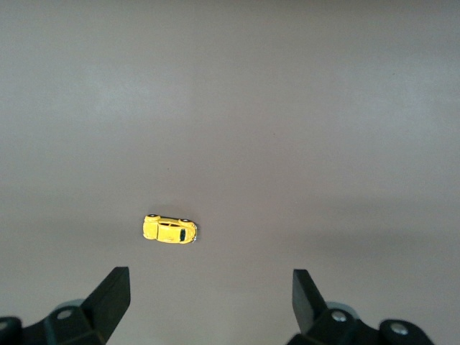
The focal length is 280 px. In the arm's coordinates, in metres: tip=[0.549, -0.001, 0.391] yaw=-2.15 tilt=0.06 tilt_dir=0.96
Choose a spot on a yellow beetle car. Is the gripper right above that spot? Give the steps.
Yellow beetle car: pixel (168, 230)
Going straight down, the gripper lands at: (235, 181)
Error right in the image ≈ -0.129 m
Error up in the image ≈ -0.090 m
Image right, in the arm's axes = (cos(yaw), sin(yaw)) = (cos(-2.15), sin(-2.15)) = (-0.547, -0.837)
Image up, in the arm's axes = (-sin(yaw), cos(yaw)) = (0.837, -0.547)
Move = error right × image right + error up × image up = -0.129 × (-0.547, -0.837) + (-0.090) × (0.837, -0.547) = (-0.005, 0.157) m
Target = tip + move = (0.549, -0.001) + (-0.005, 0.157) = (0.544, 0.156) m
Distance to move = √((-0.005)² + 0.157²) = 0.157 m
Lined up (within 0.02 m)? 0.157 ≥ 0.02, so no
